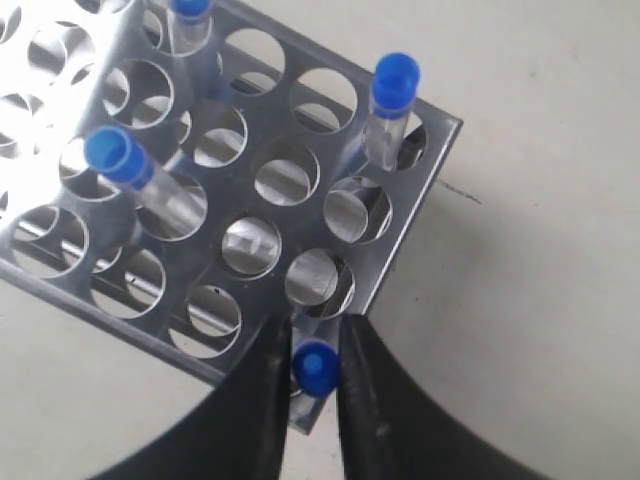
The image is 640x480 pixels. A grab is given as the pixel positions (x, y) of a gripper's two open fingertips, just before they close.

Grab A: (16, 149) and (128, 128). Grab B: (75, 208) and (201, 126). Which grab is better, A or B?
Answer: B

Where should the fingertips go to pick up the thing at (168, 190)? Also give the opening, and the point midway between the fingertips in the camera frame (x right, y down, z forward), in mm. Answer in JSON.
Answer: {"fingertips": [[114, 232], [181, 125]], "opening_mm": 36, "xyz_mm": [-49, -12, 143]}

